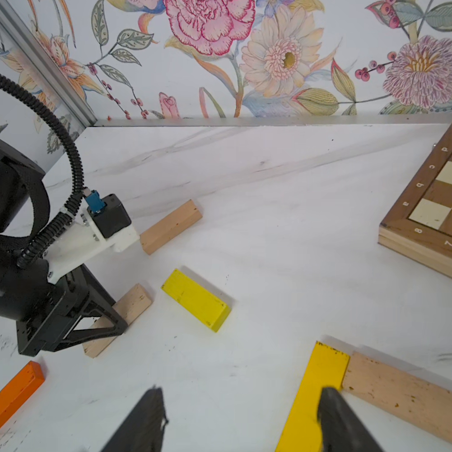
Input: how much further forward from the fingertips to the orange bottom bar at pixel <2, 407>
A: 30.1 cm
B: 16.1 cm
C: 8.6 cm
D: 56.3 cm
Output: B
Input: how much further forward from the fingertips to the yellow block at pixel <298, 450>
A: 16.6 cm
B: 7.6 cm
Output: B
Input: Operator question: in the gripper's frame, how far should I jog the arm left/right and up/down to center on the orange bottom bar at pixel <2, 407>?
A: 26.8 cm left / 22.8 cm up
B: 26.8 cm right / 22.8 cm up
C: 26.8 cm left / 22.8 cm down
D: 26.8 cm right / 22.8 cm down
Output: C
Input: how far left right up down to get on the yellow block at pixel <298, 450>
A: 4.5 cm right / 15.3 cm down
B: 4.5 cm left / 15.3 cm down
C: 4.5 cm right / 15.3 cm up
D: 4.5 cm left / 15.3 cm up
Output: A
